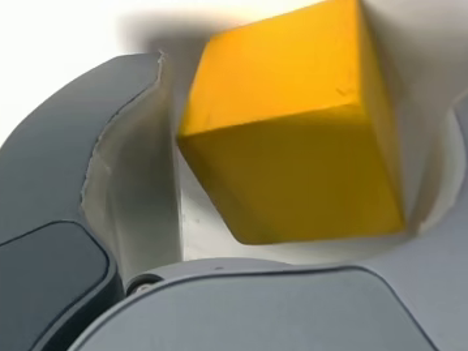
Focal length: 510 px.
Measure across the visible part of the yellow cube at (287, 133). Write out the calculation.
Actual size ≈ 5.4 cm
Edges: (257, 22), (317, 240)
Size in pixels = √((317 - 257)² + (240 - 22)²) = 226 px
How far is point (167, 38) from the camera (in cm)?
14.3
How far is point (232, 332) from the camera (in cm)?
5.4
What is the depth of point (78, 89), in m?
0.103
